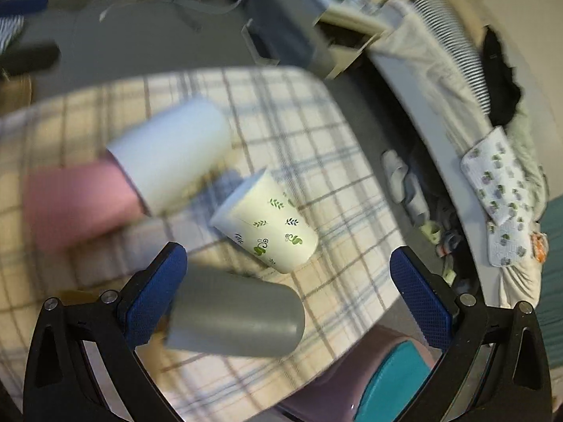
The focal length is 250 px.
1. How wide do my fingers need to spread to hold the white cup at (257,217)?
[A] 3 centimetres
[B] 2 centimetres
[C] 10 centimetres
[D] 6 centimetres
D
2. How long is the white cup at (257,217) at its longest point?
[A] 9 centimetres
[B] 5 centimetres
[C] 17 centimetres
A
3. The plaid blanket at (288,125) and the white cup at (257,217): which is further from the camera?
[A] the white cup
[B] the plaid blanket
B
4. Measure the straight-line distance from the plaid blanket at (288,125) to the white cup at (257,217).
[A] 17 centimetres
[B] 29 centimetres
A
